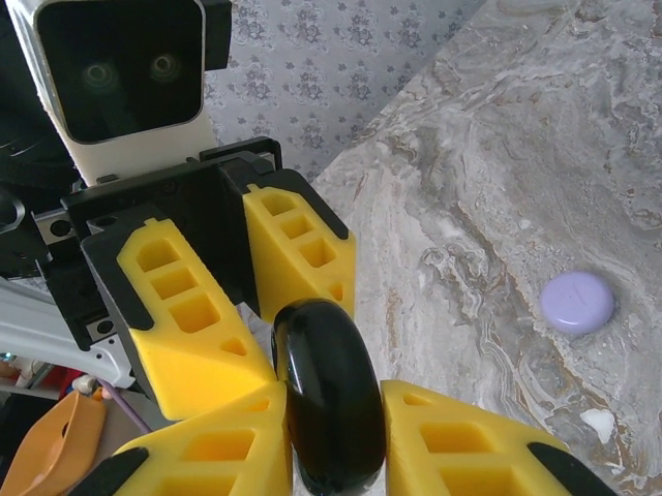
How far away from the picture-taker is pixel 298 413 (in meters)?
0.08

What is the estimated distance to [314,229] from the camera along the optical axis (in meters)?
0.14

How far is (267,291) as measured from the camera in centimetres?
14.8

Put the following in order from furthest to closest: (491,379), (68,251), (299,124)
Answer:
(299,124) > (491,379) > (68,251)

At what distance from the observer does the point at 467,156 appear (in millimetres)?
478

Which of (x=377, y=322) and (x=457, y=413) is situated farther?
(x=377, y=322)

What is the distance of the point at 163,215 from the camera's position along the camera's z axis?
0.13 metres

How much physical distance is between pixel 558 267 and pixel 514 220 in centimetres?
6.8

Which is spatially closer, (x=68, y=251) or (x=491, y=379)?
(x=68, y=251)

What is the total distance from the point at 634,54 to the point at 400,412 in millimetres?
478

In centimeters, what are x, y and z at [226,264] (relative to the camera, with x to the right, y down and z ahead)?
(-4.4, 0.6, 16.6)

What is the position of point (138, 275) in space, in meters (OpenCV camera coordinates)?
(-0.053, 0.007, 0.109)

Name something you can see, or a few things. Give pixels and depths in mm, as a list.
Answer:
- pale purple charging case (576, 302): 298 mm

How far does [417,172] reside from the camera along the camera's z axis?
0.52 metres

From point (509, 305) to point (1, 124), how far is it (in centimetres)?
35.8

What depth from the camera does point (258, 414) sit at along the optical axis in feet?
0.24

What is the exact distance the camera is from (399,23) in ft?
2.12

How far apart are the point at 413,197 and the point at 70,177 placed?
403mm
